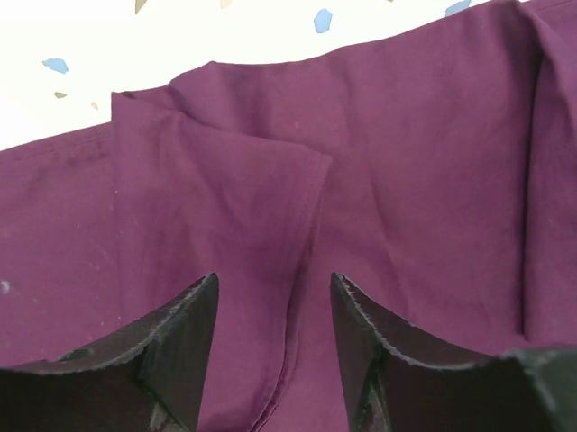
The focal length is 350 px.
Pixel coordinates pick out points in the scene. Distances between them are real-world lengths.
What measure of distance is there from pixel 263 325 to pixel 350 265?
66mm

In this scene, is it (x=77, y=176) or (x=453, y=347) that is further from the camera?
(x=77, y=176)

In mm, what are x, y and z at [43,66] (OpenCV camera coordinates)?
(-153, -93, 212)

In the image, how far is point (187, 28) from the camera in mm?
214

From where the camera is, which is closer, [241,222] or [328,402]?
[241,222]

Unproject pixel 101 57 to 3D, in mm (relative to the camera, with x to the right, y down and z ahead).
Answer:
(-118, -99, 213)

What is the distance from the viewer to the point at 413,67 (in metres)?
0.217

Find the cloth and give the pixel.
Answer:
[306,207]

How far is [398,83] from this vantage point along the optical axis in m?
0.218

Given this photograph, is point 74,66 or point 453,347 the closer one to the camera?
point 453,347

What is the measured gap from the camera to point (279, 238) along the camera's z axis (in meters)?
0.210

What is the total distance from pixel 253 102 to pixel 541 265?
204mm

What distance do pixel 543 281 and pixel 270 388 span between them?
0.598ft

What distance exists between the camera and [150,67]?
214mm

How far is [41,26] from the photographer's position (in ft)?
0.689

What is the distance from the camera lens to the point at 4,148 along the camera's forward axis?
0.214 m

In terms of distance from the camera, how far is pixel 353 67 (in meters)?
0.218
